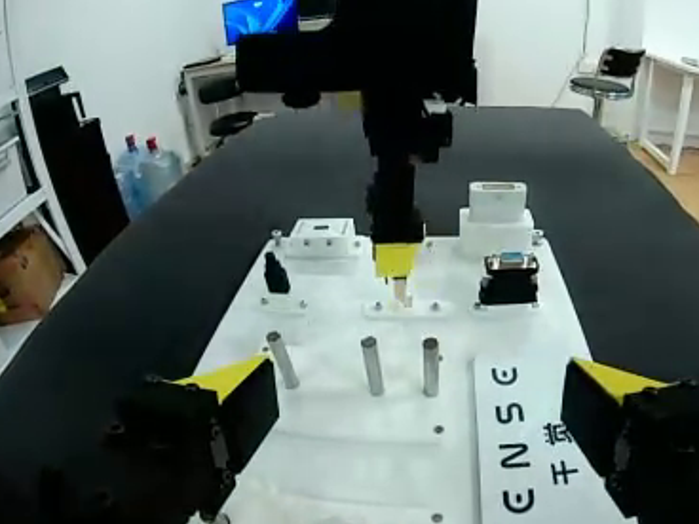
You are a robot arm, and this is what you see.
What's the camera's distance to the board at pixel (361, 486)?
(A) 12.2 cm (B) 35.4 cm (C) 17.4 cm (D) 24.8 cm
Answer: C
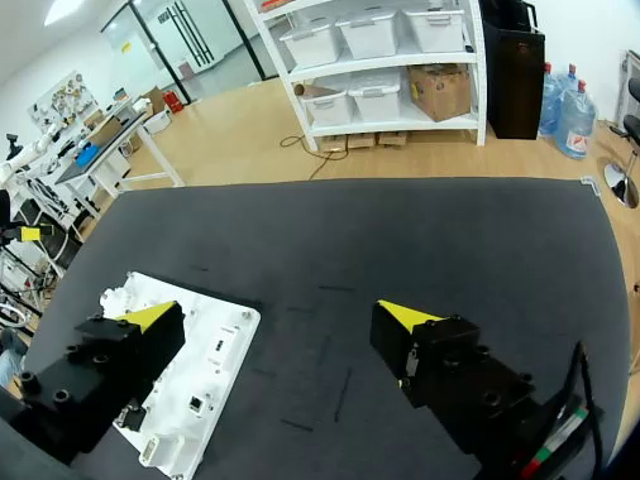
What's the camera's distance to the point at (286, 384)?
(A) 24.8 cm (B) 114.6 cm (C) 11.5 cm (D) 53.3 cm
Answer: A
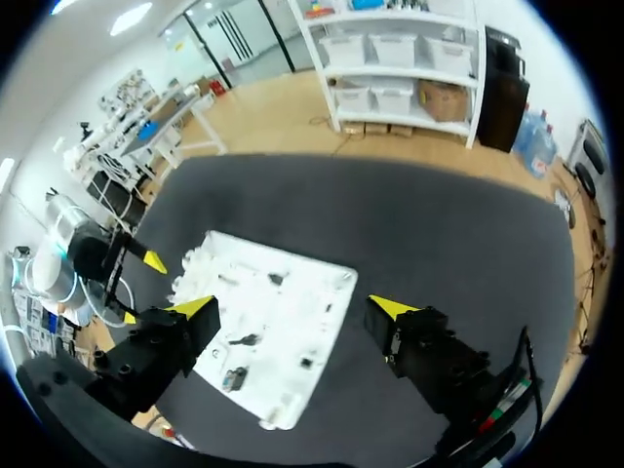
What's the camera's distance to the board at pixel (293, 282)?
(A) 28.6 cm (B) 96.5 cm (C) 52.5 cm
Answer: A
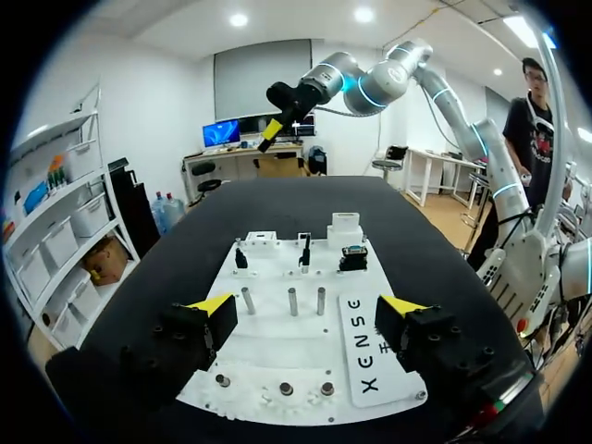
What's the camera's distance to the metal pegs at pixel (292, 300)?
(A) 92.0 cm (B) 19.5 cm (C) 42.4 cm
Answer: B
